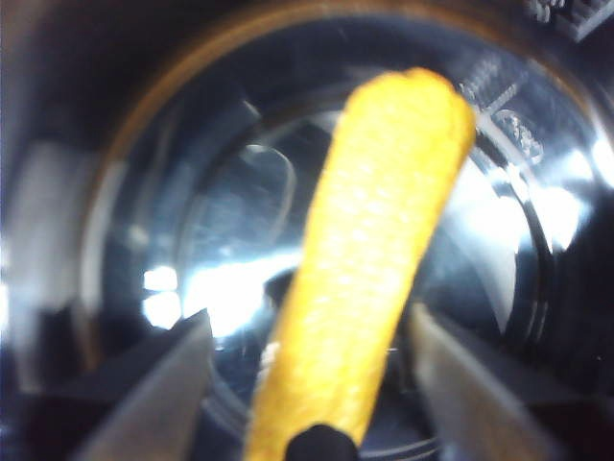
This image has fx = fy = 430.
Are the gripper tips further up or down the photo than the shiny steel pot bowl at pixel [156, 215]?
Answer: Down
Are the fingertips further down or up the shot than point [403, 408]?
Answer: Up
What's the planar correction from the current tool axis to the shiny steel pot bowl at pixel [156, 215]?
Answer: 54 millimeters to the left, then 23 millimeters up
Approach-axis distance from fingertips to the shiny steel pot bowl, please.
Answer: Approx. 24 millimeters
